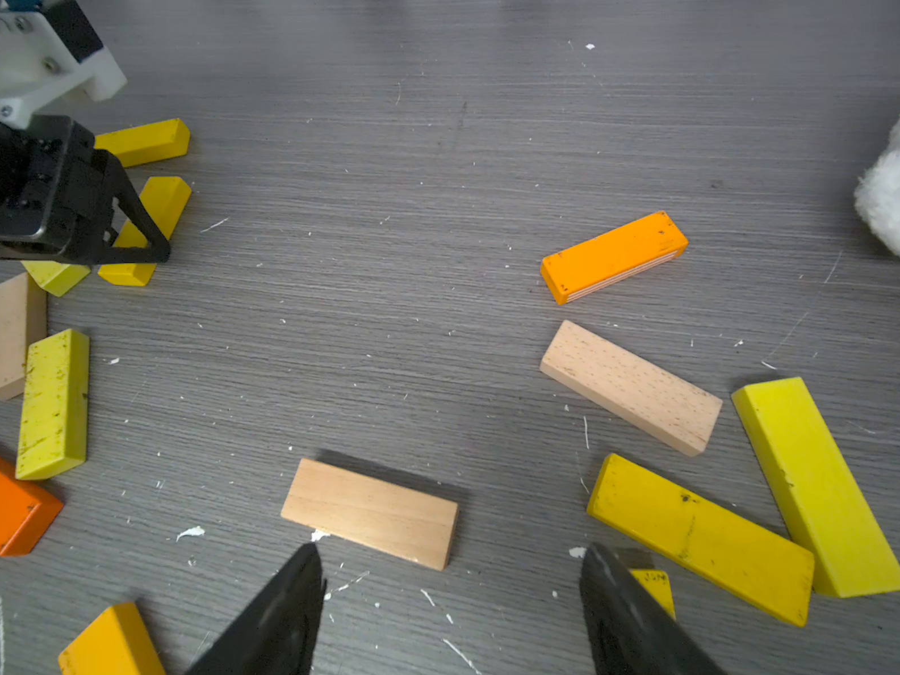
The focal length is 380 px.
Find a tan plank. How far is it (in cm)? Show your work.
Pixel: (371, 512)
Endpoints: (291, 486), (451, 538)
Size in the image = sqrt((451 - 291)^2 + (538 - 486)^2) = 168 px
Real size: about 8.9 cm
Distance = focal length * real size / size in the image = 380 * 8.9 / 168 = 20.1 cm
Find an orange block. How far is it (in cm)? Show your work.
Pixel: (647, 242)
Endpoints: (547, 283), (678, 229)
Size in the image = sqrt((678 - 547)^2 + (283 - 229)^2) = 142 px
Real size: about 9.0 cm
Distance = focal length * real size / size in the image = 380 * 9.0 / 142 = 24.1 cm
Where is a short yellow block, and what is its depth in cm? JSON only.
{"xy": [828, 516], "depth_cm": 16.8}
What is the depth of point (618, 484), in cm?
18.4
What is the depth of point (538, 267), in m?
0.26
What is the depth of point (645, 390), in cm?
20.1
